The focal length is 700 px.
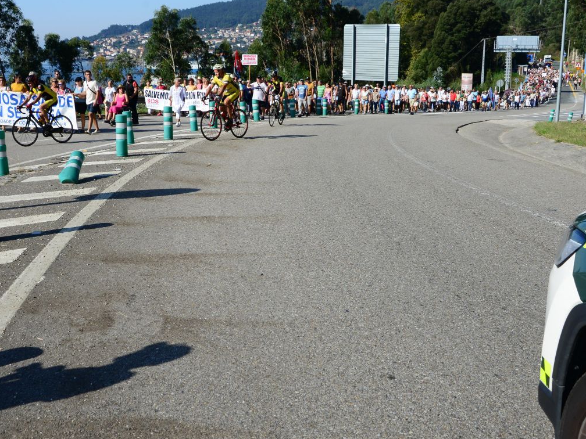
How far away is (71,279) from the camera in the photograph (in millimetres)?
6094

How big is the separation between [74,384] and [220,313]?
1395 mm

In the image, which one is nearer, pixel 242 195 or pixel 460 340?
pixel 460 340

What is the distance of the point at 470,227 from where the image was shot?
8085 mm

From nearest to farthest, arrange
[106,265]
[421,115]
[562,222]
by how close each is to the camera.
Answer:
[106,265]
[562,222]
[421,115]

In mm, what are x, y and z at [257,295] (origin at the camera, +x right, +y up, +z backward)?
(-285, -610, -5600)

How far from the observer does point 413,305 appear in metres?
5.28

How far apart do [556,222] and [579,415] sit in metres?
6.14

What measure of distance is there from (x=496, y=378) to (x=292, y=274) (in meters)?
2.50

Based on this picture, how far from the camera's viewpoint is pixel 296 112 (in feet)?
124

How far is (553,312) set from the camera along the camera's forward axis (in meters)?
2.80

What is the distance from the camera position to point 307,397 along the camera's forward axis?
3.83 metres

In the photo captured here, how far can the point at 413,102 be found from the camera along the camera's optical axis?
46161mm

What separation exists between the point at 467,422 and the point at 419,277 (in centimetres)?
252

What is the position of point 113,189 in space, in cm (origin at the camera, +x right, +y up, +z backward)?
(-274, 46, -1070)

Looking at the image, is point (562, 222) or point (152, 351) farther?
point (562, 222)

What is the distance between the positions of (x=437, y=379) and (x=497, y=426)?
577 millimetres

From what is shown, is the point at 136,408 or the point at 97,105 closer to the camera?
the point at 136,408

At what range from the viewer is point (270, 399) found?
381 cm

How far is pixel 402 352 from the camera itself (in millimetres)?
4421

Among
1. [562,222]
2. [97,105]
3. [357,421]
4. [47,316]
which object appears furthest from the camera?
[97,105]

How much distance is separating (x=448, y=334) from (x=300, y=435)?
1.63 meters

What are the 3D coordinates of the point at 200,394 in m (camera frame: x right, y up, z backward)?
(-0.51, -0.97, -3.89)
